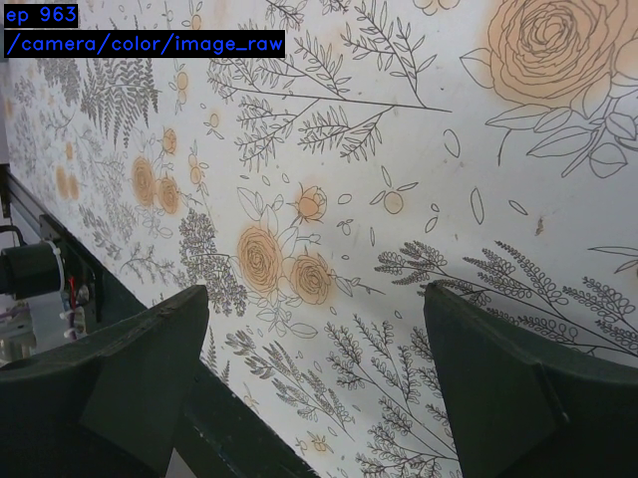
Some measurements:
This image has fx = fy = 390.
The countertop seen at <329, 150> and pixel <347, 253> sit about five centimetres from each other.
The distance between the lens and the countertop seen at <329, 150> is eighteen centimetres.
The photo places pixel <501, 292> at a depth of fourteen centimetres.
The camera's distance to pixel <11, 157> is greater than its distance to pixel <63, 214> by fourteen centimetres.
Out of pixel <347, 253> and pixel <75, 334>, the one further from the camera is pixel <75, 334>.
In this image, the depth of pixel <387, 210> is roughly seventeen centimetres.
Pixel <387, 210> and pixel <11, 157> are sixty-nine centimetres apart.
